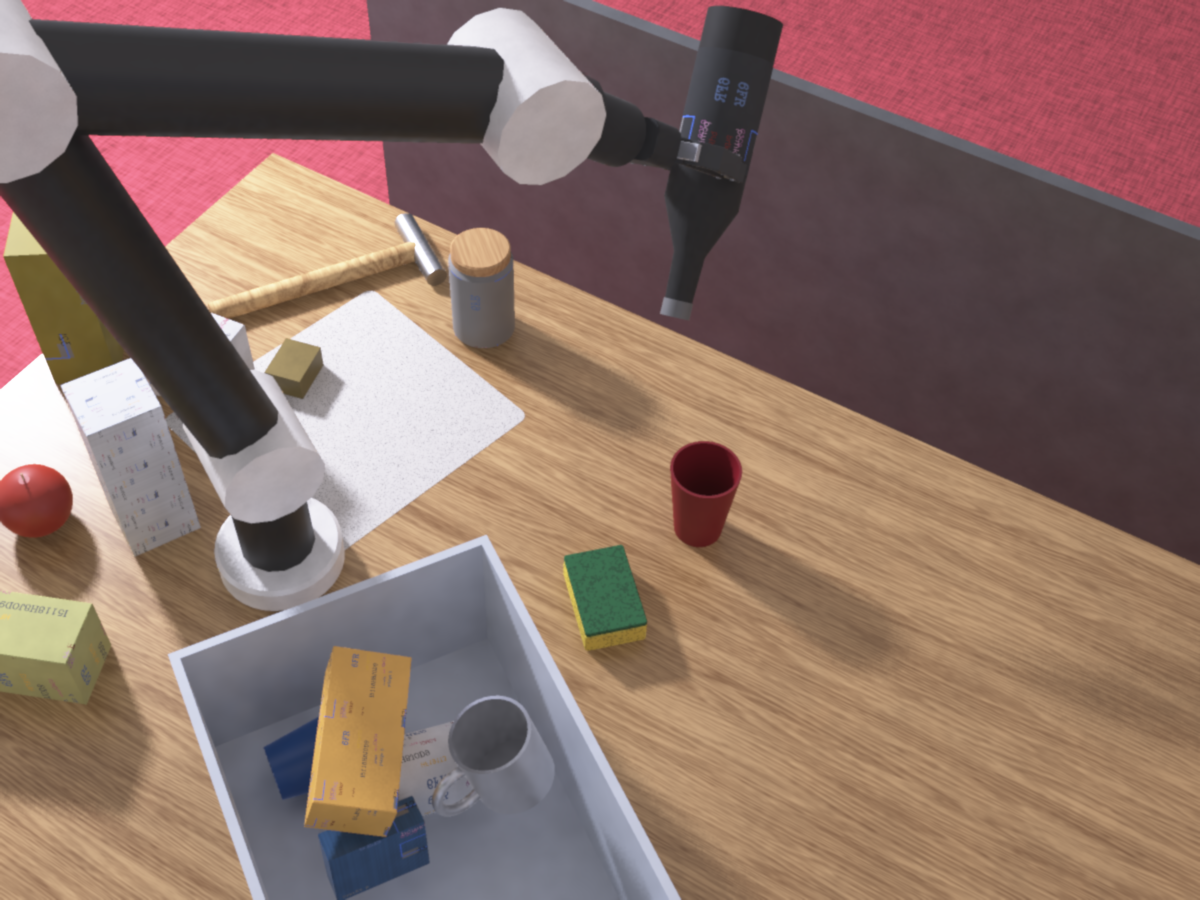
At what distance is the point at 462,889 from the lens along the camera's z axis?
50.79 inches

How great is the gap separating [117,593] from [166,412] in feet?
0.799

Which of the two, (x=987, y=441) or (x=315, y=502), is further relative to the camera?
(x=987, y=441)

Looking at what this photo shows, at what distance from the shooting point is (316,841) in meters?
1.314

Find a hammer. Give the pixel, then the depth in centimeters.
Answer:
(341, 273), 174.4 centimeters

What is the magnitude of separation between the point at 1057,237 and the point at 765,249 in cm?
40.0

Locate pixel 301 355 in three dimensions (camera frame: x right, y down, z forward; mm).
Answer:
(-343, -109, 1646)

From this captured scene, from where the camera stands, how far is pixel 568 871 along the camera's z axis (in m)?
1.303

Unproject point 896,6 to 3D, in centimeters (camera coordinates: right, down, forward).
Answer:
(68.7, -102.7, 331.5)

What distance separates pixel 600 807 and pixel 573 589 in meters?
0.279

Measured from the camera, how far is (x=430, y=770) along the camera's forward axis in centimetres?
124.9

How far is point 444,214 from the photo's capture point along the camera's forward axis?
2.208m

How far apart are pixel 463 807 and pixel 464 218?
1.175 meters

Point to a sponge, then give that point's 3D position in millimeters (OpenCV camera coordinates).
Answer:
(604, 597), at (5, 150, 1451)

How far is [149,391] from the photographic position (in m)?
1.383

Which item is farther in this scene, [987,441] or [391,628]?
[987,441]

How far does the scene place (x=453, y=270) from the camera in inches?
63.80

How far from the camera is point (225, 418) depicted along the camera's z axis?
1.254 metres

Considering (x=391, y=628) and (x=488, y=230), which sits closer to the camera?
(x=391, y=628)
